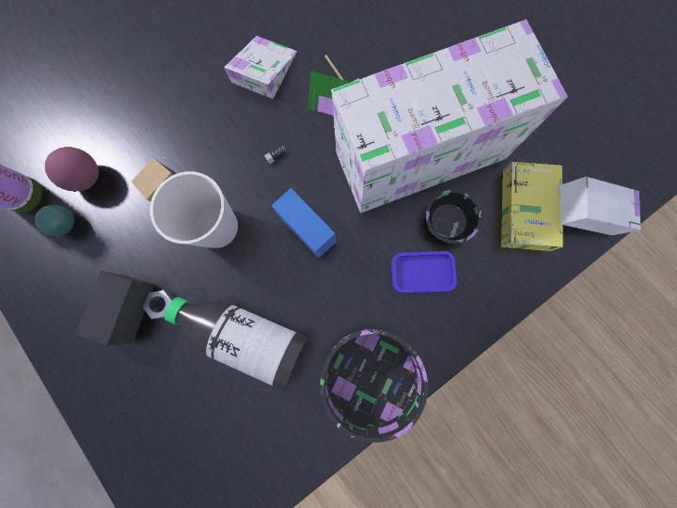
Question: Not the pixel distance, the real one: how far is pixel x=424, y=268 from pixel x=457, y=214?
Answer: 8.3 centimeters

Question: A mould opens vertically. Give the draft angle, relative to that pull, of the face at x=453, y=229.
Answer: 90 degrees

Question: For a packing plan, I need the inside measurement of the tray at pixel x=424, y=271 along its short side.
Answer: 4.2 centimeters

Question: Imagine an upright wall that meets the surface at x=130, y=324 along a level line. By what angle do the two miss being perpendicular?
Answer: 90 degrees

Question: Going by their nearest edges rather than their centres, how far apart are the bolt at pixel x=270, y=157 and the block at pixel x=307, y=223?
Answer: 6.1 centimeters

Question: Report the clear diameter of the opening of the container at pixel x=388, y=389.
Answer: 10.8 centimeters

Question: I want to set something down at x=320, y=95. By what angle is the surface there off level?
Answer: 59 degrees

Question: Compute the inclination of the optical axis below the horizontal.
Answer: 80 degrees

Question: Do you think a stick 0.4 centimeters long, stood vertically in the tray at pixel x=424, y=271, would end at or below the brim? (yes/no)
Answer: yes

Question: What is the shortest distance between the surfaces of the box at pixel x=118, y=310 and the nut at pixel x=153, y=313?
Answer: 0.4 centimeters

